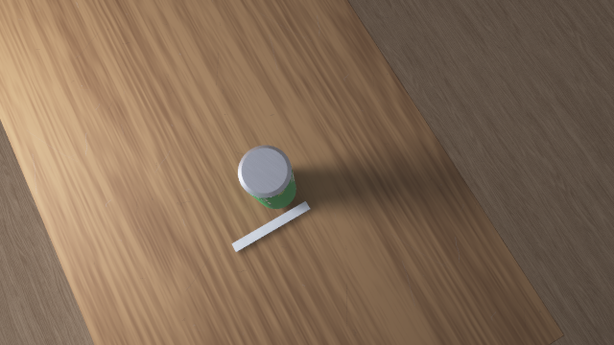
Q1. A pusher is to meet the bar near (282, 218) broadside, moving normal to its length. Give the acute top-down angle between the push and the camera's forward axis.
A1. ~30°

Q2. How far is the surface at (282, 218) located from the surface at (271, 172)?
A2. ~13 centimetres

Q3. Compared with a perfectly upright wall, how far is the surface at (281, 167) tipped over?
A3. ~89°

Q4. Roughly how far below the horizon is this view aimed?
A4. ~79°

